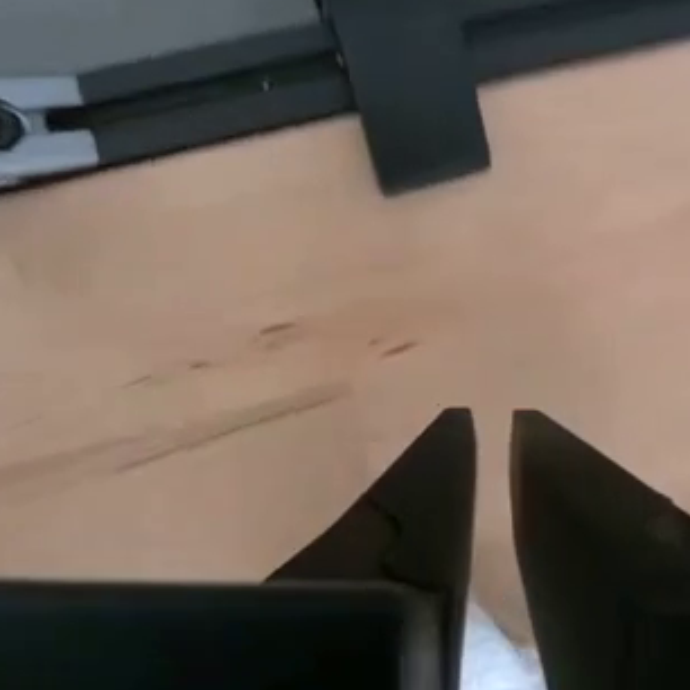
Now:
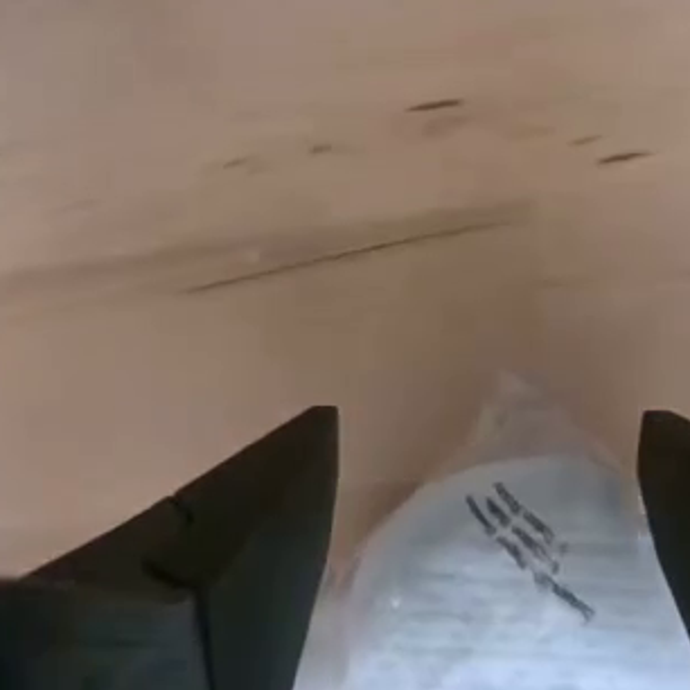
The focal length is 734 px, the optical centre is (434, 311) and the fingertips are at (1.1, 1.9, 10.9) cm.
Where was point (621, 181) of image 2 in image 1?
[401, 364]
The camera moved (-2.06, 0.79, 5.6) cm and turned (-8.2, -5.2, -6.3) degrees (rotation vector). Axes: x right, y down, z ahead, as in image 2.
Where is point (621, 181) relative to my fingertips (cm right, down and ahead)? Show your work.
In image 1: (401, 364)
Lens distortion: small
Corrected for the turn = (401, 364) rotated by (8.2, 5.2, 6.3) degrees = (468, 259)
Parallax in x = 468 - 621 = -153 px
Pixels from centre = 468 - 434 = 34 px
Depth = (focal length · move right - pixels from centre · move ahead) / parallax = (734 · (-2.06) - 34 · 5.6) / (-153) = (-1512.04 - 190.4) / (-153) = -1702.44 / (-153) = 11.1 cm
Right of the camera = (x - centre x) · depth / focal length = (621 - 434) · 11.1 / 734 = 2.8 cm
Down from the camera = (y - centre y) · depth / focal length = (181 - 311) · 11.1 / 734 = -2.0 cm
Offset = (right, down, depth) - fingertips = (2.8, -2.0, 11.1) - (1.1, 1.9, 10.9) = (1.7, -3.9, 0.2) cm
Between the fingers? no
